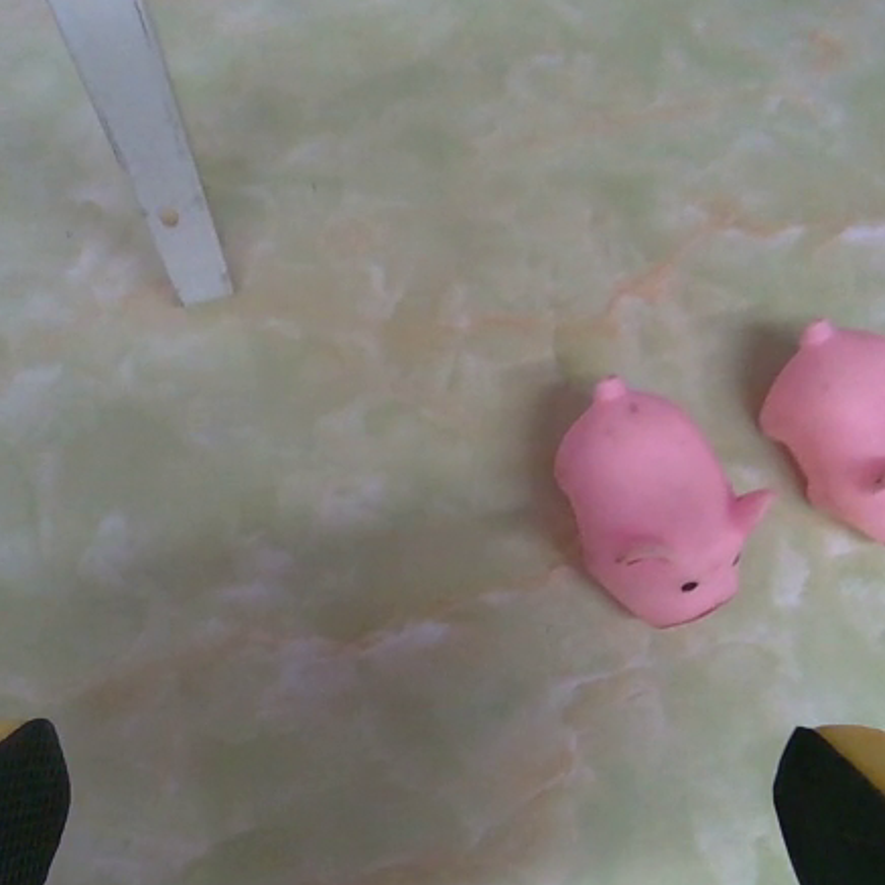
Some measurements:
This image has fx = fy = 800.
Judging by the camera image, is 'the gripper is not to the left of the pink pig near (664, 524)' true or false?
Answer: false
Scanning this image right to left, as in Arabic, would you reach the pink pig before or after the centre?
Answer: before
